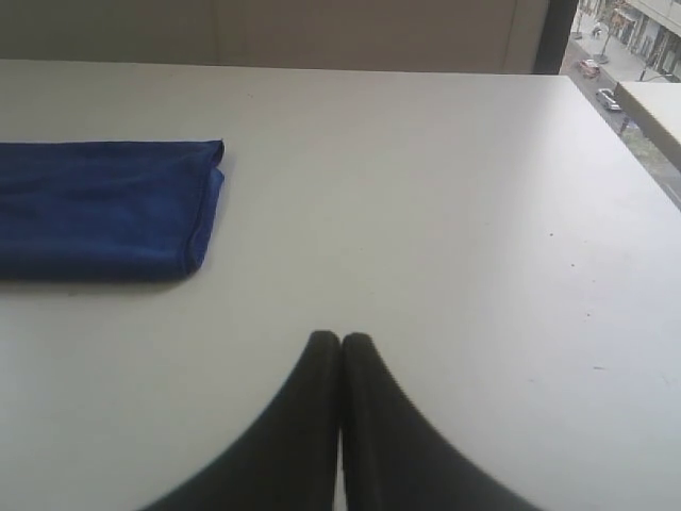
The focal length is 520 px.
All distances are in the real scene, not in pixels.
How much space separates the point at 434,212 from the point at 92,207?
0.27m

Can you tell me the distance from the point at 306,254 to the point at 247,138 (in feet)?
0.65

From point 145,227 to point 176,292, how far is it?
0.07 m

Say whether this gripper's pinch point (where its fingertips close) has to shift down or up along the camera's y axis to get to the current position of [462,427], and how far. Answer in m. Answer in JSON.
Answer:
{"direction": "down", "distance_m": 0.068}

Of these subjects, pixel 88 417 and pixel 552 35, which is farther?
pixel 552 35

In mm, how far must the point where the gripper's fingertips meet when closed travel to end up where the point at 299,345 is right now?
199

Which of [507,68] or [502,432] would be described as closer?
[502,432]

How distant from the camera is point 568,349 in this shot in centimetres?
31.5

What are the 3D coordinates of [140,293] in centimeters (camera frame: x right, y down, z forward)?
(-13.1, 4.0, 35.0)

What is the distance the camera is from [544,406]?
28.3 centimetres

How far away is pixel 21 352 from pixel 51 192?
16.3 centimetres

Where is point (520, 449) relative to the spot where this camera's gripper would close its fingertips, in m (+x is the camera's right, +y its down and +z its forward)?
(0.091, 0.076, 0.143)

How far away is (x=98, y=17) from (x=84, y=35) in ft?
0.15

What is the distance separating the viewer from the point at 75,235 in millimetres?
380

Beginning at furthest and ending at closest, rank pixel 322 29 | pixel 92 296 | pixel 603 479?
pixel 322 29 > pixel 92 296 > pixel 603 479

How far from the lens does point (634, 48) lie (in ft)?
9.26

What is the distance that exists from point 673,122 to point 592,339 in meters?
0.51

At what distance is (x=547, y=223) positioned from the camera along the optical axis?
42.1cm

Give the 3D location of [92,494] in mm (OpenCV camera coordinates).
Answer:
(-113, 120, 242)

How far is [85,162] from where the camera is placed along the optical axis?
0.47 metres

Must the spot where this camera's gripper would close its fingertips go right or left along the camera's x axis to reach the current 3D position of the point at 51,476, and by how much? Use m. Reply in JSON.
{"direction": "left", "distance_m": 0.135}

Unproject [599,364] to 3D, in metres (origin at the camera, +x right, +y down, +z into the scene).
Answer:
(0.151, 0.076, 0.307)

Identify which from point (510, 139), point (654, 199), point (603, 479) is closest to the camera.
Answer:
point (603, 479)

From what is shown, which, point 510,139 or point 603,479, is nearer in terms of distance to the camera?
point 603,479

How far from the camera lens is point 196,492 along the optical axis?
6.1 cm

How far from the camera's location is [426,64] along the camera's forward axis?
1049 mm

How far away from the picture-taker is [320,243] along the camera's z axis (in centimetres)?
39.5
